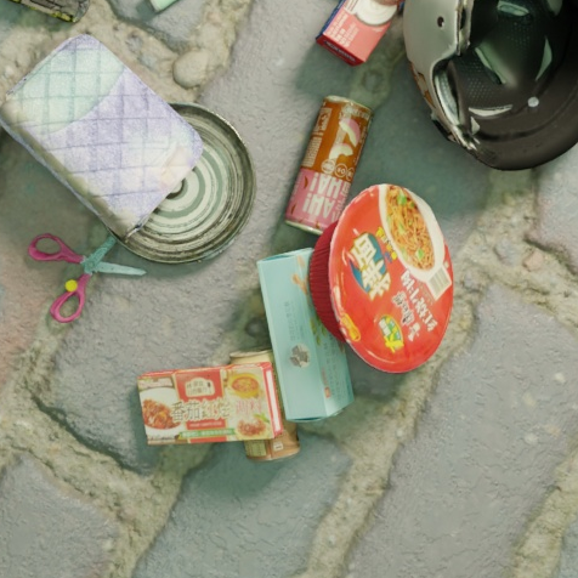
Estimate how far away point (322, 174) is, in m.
1.167
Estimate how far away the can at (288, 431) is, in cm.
118.5
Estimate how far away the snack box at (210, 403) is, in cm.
116.9
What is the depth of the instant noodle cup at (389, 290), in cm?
115.6
